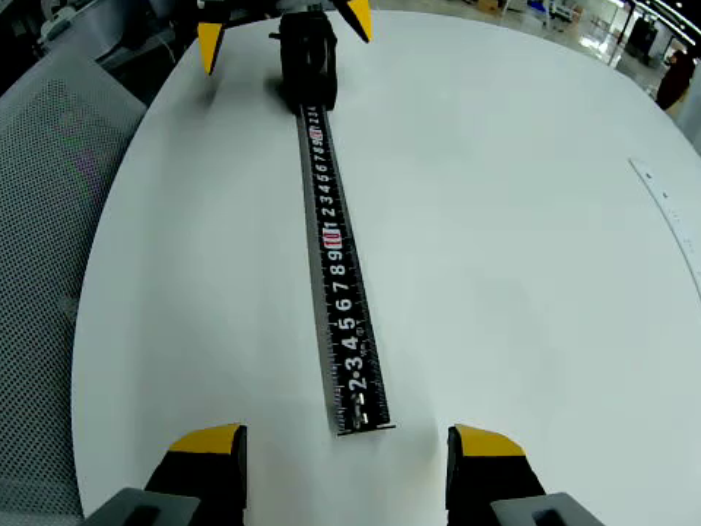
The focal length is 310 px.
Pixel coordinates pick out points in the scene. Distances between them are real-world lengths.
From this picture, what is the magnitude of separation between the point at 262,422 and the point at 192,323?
69mm

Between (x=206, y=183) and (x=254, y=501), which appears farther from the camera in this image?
(x=206, y=183)

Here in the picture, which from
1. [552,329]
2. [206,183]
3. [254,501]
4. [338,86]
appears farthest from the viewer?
[338,86]

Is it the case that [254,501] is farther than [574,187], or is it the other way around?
[574,187]

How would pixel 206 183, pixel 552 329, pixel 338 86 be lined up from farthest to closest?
pixel 338 86, pixel 206 183, pixel 552 329

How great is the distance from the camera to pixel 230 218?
191 millimetres

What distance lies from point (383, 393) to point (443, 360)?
1.46 inches

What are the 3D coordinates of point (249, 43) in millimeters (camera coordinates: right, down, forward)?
(-145, -320, 347)

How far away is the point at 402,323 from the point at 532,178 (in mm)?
165

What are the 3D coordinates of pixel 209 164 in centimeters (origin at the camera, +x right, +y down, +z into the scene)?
(-11.0, -7.8, 21.6)

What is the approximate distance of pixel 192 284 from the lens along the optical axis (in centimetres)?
16.9

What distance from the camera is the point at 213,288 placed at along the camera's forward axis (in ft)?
0.550

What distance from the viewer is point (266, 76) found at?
0.921ft

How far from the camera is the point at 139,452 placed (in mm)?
120

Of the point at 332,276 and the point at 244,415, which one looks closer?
the point at 244,415

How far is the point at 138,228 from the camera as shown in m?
0.189

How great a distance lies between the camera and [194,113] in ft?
0.835

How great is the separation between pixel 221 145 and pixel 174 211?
0.230 feet

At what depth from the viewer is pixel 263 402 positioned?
0.456ft

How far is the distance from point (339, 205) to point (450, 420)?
0.140 metres

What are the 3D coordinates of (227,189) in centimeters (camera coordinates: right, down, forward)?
(-8.7, -5.3, 20.3)

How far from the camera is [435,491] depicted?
11.7cm

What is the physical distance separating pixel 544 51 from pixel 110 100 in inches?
26.48
